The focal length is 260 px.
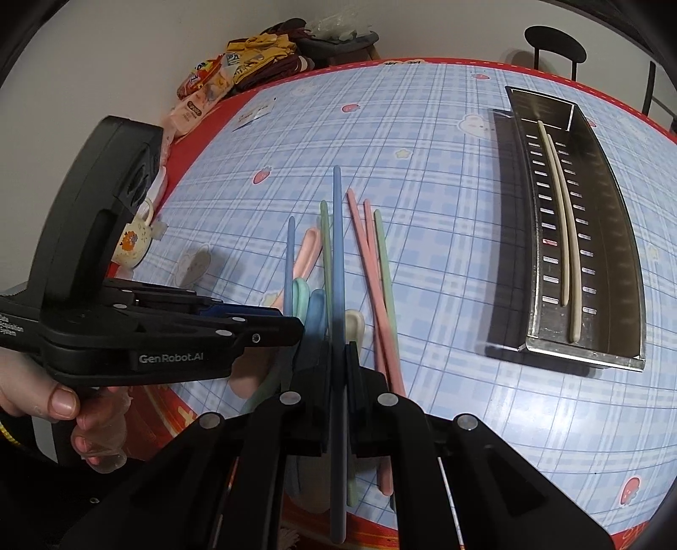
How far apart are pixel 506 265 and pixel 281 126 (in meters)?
0.37

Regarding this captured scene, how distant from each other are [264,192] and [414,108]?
21.6 centimetres

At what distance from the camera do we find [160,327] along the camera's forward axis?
82 millimetres

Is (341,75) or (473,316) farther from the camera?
(341,75)

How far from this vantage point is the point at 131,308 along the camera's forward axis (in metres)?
0.09

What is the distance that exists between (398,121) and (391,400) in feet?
0.98

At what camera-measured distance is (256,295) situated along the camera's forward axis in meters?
0.22

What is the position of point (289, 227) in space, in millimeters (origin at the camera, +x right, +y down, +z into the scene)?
(-45, -51, 241)

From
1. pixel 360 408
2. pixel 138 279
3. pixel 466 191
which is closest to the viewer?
pixel 360 408

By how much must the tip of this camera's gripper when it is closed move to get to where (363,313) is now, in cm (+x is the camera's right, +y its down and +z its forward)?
(1.8, -1.4, 5.1)

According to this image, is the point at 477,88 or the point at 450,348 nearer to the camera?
the point at 450,348

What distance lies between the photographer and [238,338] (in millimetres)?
113

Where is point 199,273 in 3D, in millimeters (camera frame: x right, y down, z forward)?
(-154, -9, 264)

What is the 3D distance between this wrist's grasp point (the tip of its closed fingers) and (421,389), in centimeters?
6.2

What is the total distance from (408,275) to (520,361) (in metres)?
0.10

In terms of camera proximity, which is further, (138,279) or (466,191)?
(138,279)

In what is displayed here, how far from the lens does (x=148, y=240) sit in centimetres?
33.8

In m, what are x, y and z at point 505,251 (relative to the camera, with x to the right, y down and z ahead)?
(0.123, -0.022, 0.161)

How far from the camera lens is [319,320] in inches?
7.09

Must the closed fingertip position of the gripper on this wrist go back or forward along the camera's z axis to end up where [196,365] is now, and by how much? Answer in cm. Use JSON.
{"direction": "back", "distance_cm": 4.3}

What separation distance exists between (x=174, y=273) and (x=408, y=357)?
0.29 meters

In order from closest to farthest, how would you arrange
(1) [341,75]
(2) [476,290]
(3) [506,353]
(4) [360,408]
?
(4) [360,408] → (3) [506,353] → (2) [476,290] → (1) [341,75]

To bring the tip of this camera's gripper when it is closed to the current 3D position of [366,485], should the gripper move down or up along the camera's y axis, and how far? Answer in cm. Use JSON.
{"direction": "down", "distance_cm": 9.4}

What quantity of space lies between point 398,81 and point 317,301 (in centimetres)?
37.0

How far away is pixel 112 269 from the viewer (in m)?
0.36

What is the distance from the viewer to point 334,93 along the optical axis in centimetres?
35.1

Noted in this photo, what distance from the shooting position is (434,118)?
0.807 feet
